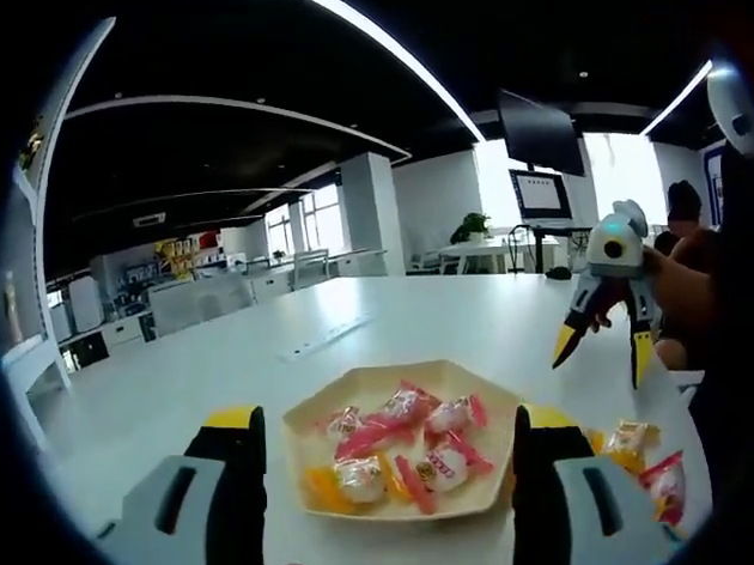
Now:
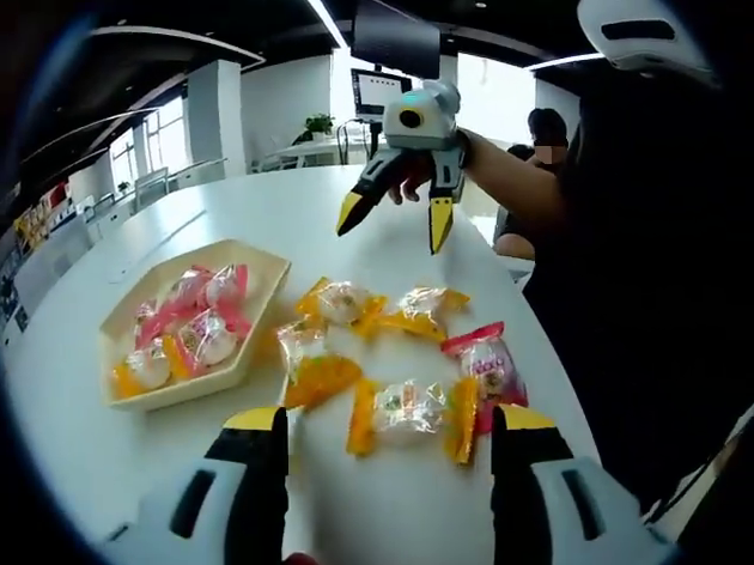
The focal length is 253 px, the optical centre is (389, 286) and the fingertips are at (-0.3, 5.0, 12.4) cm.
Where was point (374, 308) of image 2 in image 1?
[593, 446]
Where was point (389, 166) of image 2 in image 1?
[593, 297]
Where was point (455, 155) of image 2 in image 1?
[647, 282]
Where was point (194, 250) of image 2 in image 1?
[404, 365]
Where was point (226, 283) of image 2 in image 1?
[460, 414]
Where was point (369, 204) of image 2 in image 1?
[578, 336]
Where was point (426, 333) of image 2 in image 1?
[632, 467]
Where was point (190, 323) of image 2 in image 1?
[426, 453]
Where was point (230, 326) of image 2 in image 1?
[470, 461]
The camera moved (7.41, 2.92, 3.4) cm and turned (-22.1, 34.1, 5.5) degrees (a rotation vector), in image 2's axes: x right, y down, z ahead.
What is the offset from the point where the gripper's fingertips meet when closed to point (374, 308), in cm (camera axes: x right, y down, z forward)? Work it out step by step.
Same point in image 1: (593, 446)
Lens distortion: too large to triangulate
Estimated depth ≈ 18.0 cm
Right of the camera = (x - centre x) * depth / focal length = (374 - 389) * 18.0 / 253 = -1.1 cm
Down from the camera = (y - centre y) * depth / focal length = (308 - 286) * 18.0 / 253 = 1.6 cm
From the fingertips = (right, down, depth) - fingertips = (-1.1, 1.6, 18.0) - (-0.3, 5.0, 12.4) = (-0.8, -3.4, 5.6) cm
Is that point where the fingertips would close? no
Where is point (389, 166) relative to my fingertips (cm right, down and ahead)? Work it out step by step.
Same point in image 1: (593, 297)
Lens distortion: too large to triangulate
Estimated depth ≈ 26.4 cm
Right of the camera ≈ 0.0 cm
Down from the camera ≈ -13.6 cm
From the fingertips = (right, down, depth) - fingertips = (0.0, -13.6, 26.4) - (-0.3, 5.0, 12.4) = (0.3, -18.6, 14.0) cm
Is that point where the fingertips would close? no
